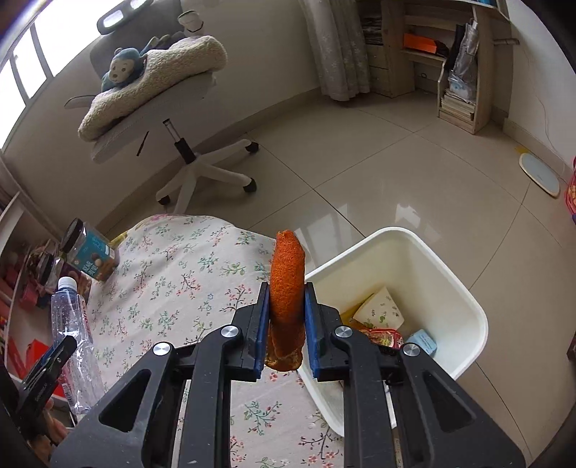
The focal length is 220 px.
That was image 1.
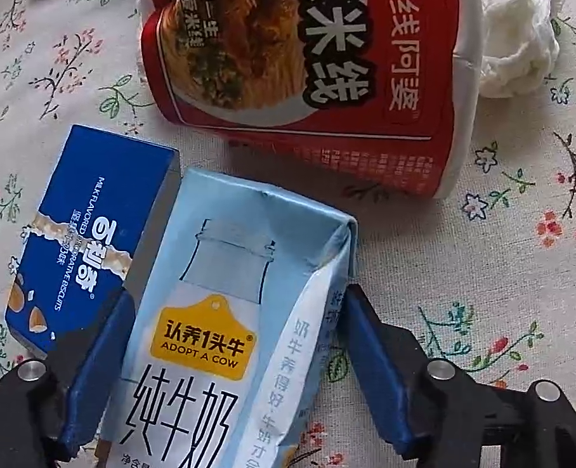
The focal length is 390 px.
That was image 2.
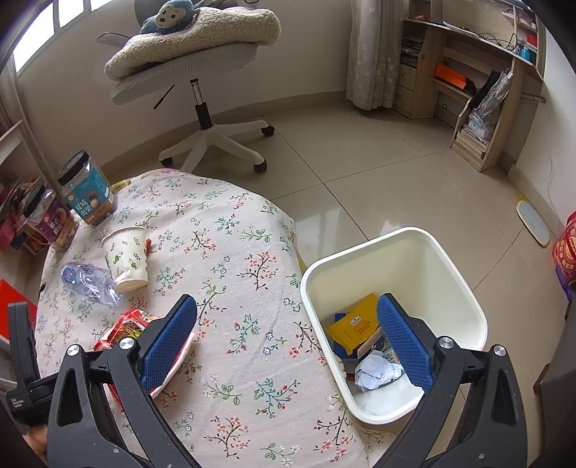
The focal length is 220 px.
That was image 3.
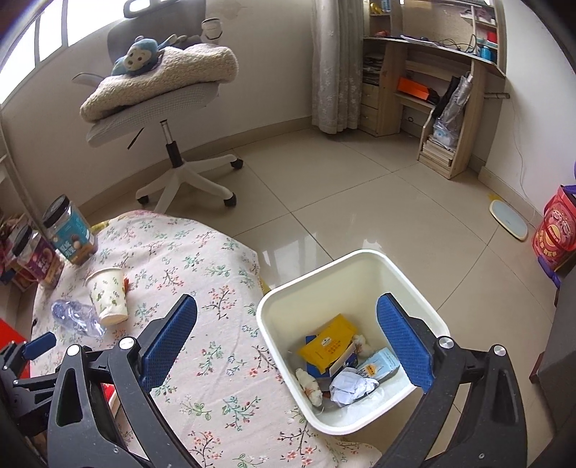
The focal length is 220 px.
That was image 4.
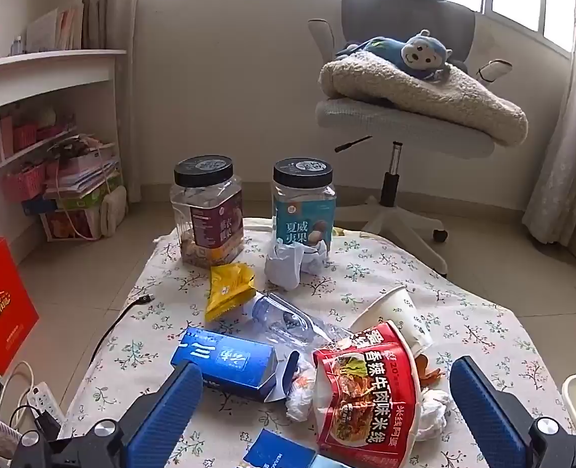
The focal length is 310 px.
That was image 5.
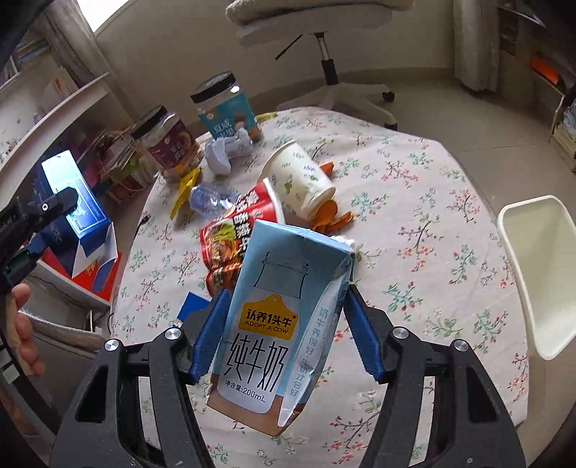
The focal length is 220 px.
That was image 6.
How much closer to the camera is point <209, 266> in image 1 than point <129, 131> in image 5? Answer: 32.5 inches.
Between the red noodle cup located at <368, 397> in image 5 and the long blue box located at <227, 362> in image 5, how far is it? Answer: 5.7 inches.
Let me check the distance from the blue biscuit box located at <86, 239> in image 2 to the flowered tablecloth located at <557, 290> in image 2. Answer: 6.6 inches.
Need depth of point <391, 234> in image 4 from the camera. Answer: 28.6 inches.
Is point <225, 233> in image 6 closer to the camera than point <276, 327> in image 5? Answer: Yes.
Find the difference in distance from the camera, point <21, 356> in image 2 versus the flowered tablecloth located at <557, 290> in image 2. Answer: 1.5 inches.
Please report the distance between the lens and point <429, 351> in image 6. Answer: 2.5 inches.
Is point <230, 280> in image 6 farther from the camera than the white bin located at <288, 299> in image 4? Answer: No.
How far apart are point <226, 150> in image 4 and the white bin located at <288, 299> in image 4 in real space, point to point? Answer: 48.3 inches.
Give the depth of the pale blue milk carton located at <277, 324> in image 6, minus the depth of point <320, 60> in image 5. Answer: -41.2 inches.
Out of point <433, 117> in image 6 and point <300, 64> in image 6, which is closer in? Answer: Point <433, 117> in image 6.
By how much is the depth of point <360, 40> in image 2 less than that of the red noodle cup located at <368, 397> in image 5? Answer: 5.7 inches.
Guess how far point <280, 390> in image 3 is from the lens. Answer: 7.7 inches.
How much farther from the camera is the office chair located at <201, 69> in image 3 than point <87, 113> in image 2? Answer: 11.7 inches.
